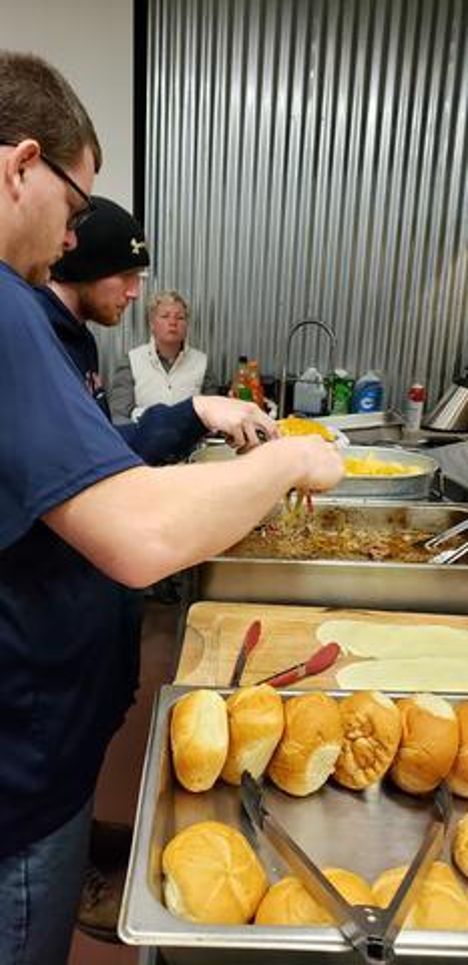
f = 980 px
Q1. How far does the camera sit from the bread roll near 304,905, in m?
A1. 1.017

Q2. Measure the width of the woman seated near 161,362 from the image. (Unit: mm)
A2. 486

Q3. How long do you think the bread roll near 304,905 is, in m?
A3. 0.121

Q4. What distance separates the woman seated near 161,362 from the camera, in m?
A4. 3.808

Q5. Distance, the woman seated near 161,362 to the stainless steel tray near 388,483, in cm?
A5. 186.7

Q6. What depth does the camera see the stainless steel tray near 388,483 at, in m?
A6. 2.108

